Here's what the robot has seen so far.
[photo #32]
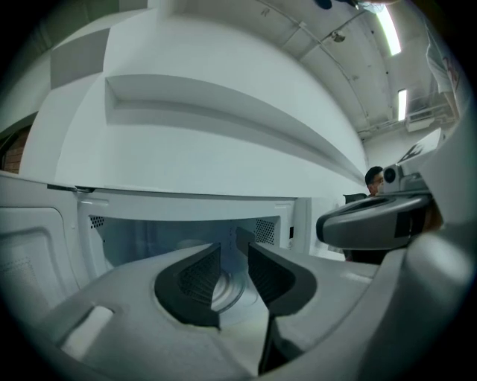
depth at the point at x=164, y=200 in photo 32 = 113 mm
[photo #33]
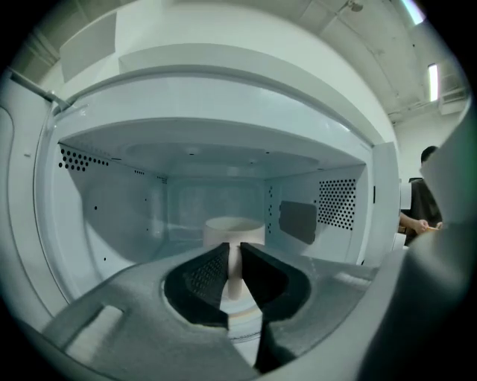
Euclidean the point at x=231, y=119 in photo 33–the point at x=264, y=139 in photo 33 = 26 mm
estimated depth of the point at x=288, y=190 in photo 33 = 235 mm
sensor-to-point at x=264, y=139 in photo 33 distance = 65 mm
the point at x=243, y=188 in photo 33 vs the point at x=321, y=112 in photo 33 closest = The point at x=321, y=112 in photo 33
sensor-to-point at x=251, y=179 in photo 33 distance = 314 mm
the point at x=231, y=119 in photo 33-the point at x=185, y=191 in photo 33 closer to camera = The point at x=231, y=119 in photo 33
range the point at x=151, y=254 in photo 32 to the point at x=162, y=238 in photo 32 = 72 mm
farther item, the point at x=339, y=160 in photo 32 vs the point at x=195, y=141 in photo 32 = The point at x=339, y=160 in photo 32
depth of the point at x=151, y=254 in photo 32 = 287 mm
